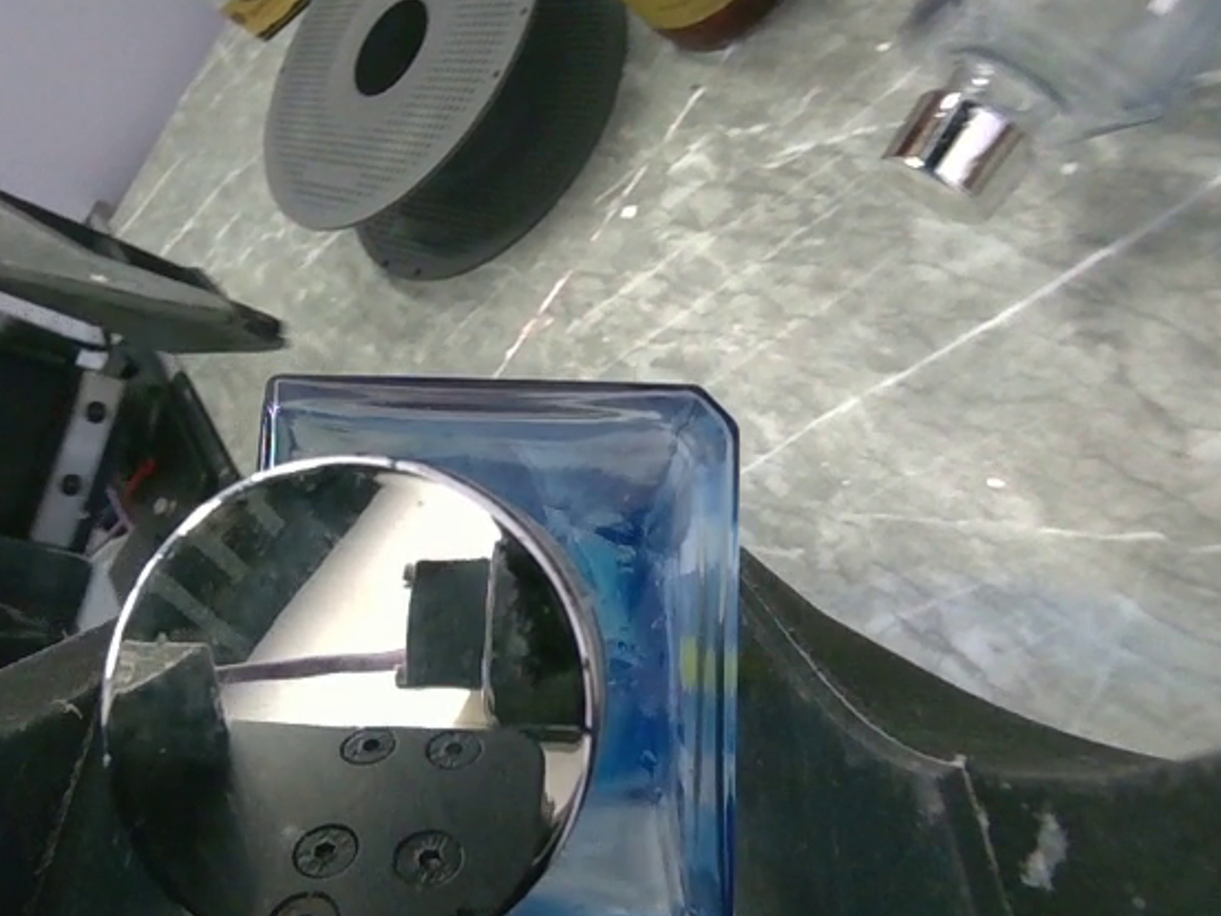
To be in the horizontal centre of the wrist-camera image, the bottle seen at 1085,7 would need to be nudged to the left.
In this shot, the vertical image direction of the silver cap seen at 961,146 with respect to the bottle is down.
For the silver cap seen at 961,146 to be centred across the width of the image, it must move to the left.
